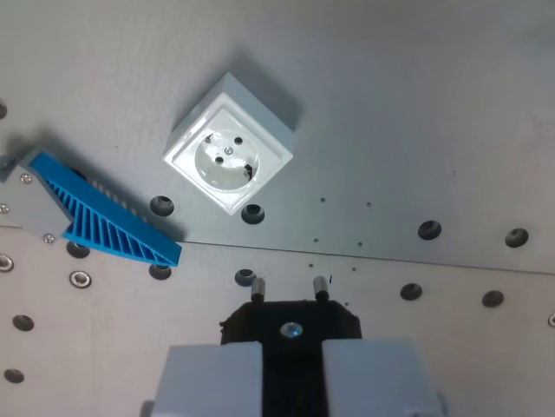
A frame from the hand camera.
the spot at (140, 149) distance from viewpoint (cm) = 38.4
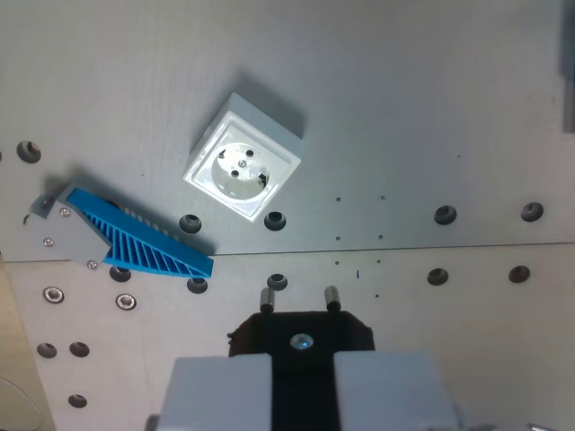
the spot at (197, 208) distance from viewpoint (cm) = 44.4
